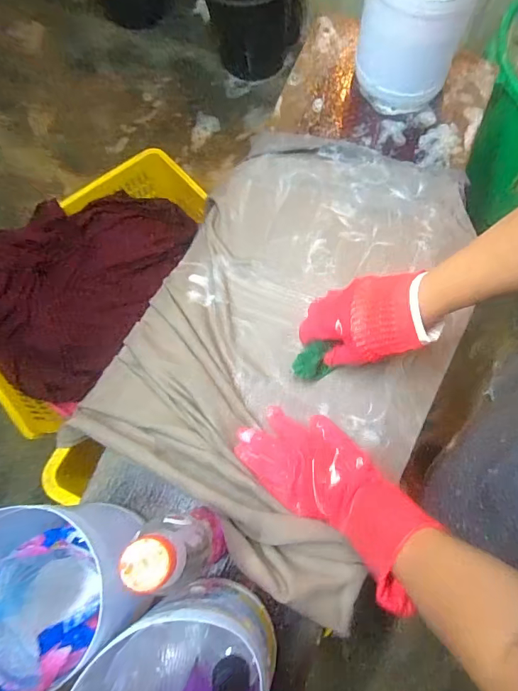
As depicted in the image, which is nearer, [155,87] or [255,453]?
[255,453]

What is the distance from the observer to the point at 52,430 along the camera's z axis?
3.196 ft

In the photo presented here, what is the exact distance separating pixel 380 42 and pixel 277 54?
1090mm

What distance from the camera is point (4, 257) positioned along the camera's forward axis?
1021 mm

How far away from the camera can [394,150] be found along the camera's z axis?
27.07 inches

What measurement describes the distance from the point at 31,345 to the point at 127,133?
34.99 inches

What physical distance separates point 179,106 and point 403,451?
4.901ft

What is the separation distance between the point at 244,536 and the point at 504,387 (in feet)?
2.28

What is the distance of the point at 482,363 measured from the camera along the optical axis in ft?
4.18

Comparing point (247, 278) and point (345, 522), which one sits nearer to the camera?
point (345, 522)

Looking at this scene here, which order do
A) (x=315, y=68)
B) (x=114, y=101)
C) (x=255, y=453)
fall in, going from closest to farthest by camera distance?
(x=255, y=453)
(x=315, y=68)
(x=114, y=101)

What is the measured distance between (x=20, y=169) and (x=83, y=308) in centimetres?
79.8

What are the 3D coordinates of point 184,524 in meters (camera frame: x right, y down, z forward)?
(-0.063, 0.158, 0.372)

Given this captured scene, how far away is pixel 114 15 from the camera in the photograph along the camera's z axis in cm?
169.1

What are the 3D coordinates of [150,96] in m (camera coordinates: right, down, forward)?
(-0.359, -0.850, 1.608)

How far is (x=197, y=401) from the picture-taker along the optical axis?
0.56m

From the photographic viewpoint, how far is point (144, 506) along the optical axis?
54.2cm

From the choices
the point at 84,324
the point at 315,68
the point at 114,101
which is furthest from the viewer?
the point at 114,101

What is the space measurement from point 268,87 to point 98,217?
860mm

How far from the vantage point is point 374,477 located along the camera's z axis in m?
0.46

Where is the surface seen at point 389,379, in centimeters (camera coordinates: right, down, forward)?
(18.6, 5.0, 58.2)

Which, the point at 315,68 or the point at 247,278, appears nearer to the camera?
the point at 247,278

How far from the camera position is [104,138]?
1.55 m
